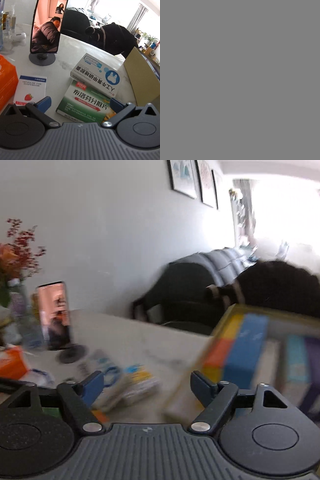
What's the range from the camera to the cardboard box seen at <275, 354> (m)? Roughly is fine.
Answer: 0.28
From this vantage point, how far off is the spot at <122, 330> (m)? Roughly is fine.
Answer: 0.56
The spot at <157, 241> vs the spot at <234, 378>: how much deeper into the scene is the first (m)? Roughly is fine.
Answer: 1.02
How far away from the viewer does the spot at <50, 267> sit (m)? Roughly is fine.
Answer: 0.65
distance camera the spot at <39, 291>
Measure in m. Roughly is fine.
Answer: 0.37
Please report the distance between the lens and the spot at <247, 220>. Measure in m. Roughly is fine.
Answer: 3.54
